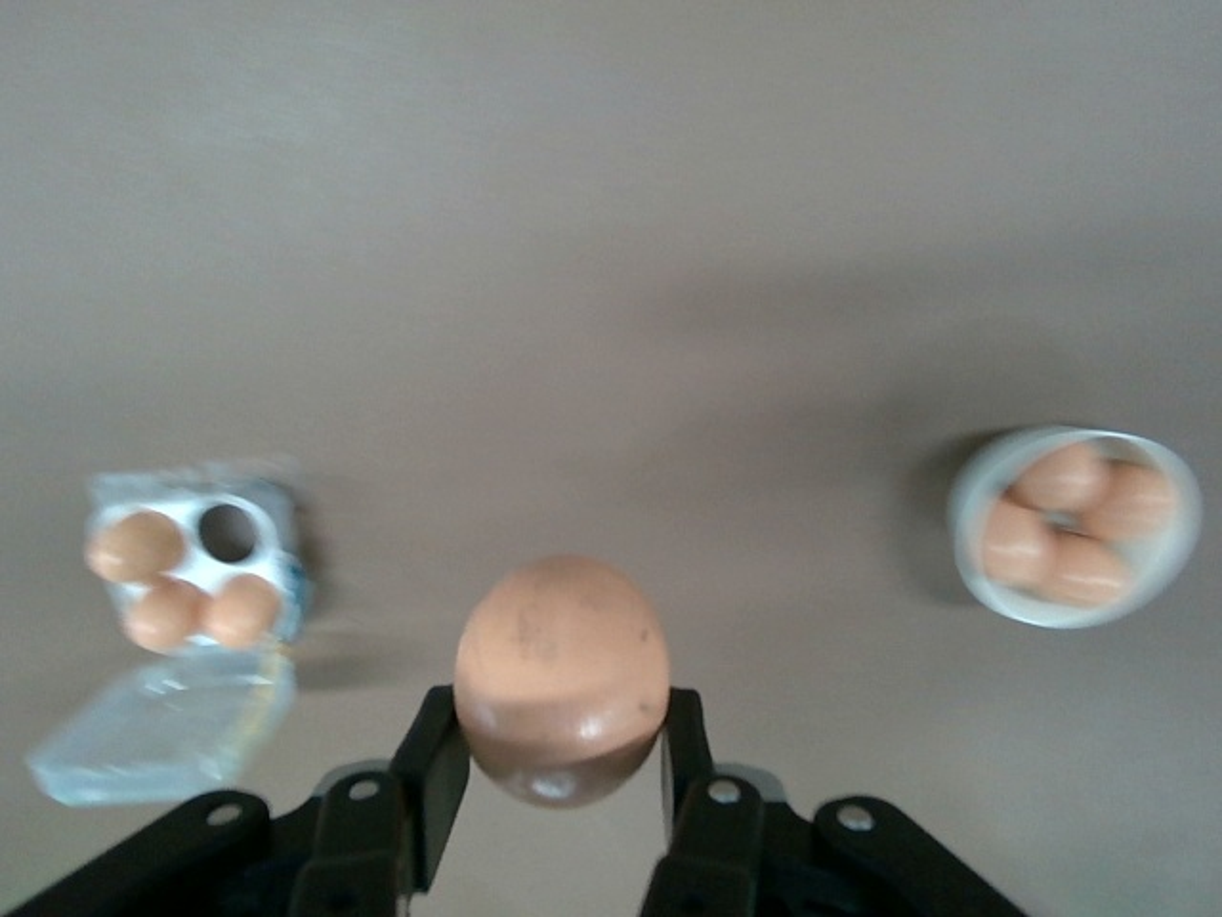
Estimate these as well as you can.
Operator: Does the egg seen at (562, 679) stretch wider than 2 cm?
Robot: Yes.
Operator: Which is the more distant of the egg seen at (562, 679) and the white bowl seen at (993, 568)?
Robot: The white bowl.
